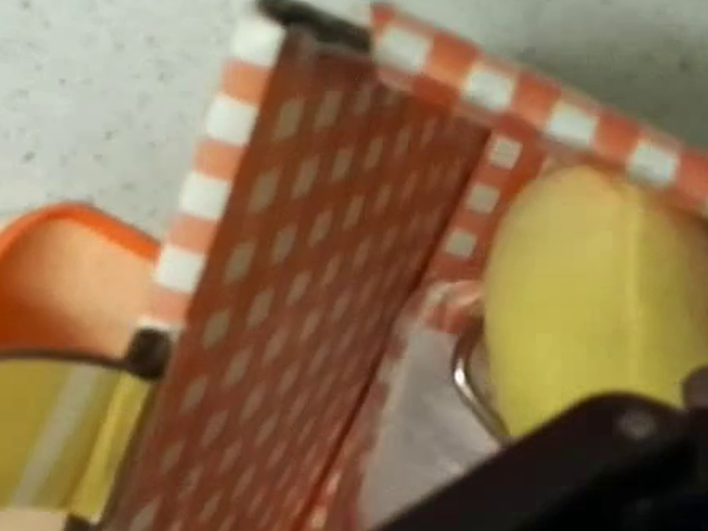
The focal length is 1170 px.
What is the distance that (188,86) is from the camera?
25.5cm

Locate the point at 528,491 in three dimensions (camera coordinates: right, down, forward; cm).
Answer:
(1.6, 2.1, 10.9)

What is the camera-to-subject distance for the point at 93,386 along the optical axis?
15.9 centimetres

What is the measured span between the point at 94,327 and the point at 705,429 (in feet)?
0.633

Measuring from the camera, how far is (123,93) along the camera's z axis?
10.27 inches

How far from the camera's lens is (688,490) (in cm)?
11.7

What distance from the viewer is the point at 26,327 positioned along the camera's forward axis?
0.964 ft

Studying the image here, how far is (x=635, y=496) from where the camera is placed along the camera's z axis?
0.113m

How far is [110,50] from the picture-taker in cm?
25.5

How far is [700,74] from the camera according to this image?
0.220 meters

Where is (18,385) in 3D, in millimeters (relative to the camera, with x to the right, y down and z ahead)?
(-40, 14, 156)

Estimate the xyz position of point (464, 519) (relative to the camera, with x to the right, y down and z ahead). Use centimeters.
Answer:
(1.0, 2.3, 10.7)

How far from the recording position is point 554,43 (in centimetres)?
22.5
